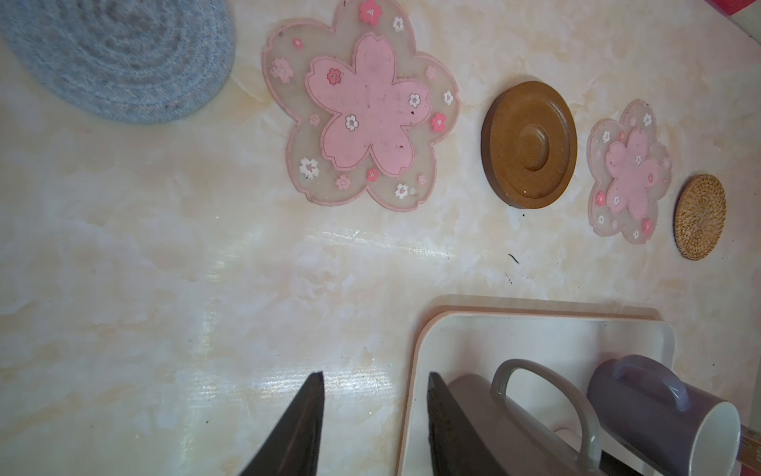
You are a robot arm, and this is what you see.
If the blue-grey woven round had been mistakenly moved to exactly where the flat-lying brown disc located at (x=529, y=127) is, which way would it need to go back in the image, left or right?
Left
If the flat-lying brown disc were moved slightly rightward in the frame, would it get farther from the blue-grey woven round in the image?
Yes
